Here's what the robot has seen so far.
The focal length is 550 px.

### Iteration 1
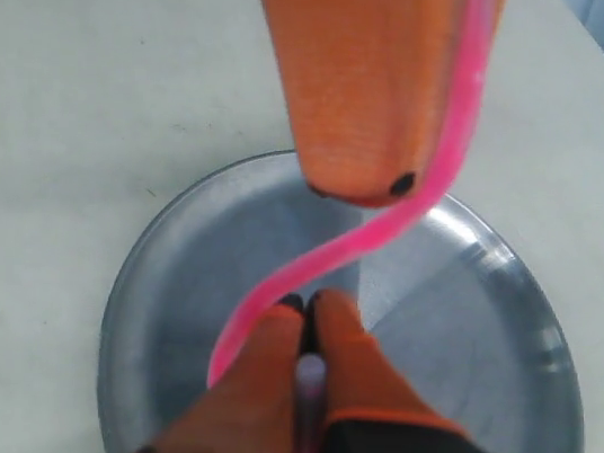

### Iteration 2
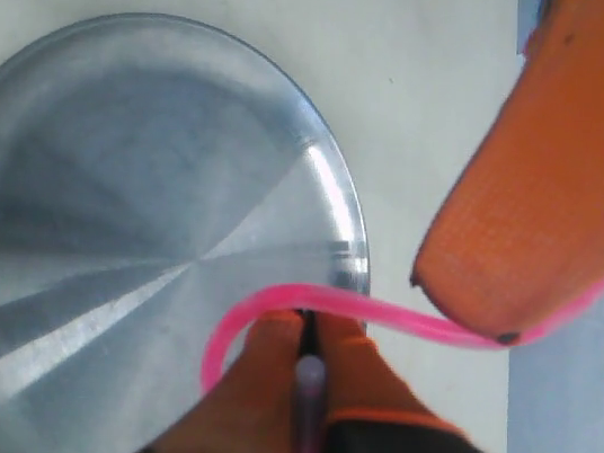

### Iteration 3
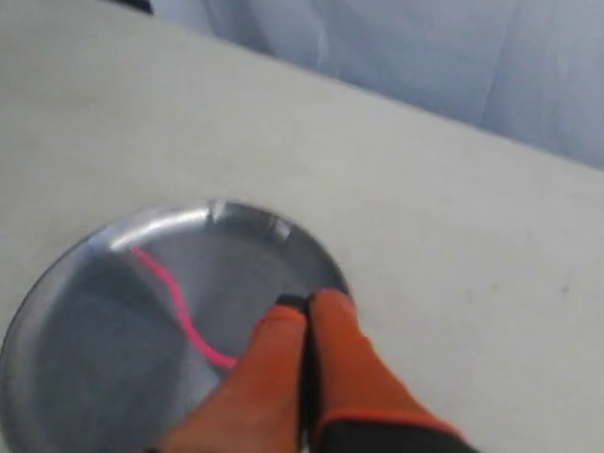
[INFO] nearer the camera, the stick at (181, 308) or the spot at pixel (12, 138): The stick at (181, 308)
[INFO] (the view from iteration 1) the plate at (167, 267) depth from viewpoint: 31.1 cm
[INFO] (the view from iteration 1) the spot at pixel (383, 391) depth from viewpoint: 8.0 cm
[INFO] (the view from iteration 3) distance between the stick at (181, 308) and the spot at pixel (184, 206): 10.7 cm
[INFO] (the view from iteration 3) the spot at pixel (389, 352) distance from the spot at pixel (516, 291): 13.3 cm
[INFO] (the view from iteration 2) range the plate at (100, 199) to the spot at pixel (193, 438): 22.8 cm
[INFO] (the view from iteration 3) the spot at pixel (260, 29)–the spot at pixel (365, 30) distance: 24.7 cm
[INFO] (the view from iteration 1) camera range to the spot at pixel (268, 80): 43.1 cm
